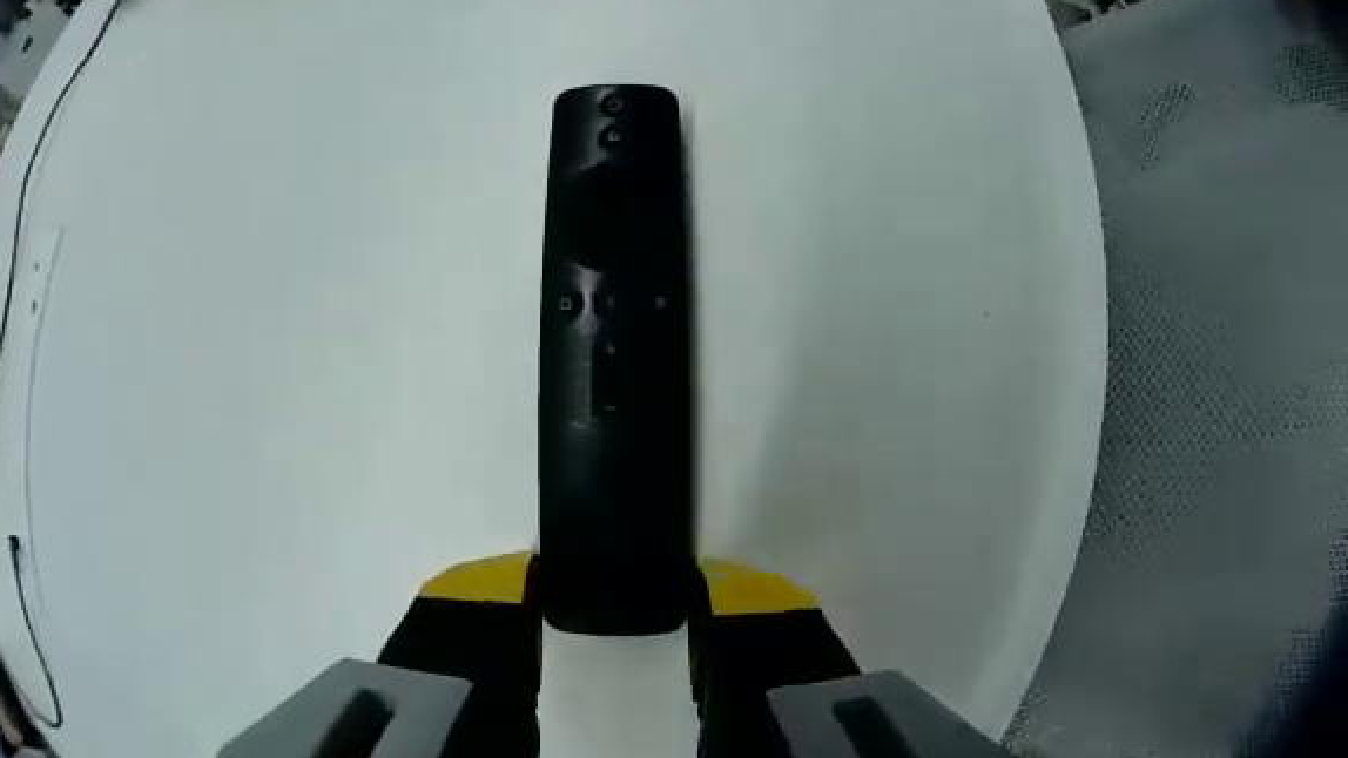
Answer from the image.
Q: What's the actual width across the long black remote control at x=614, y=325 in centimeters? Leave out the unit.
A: 3.6
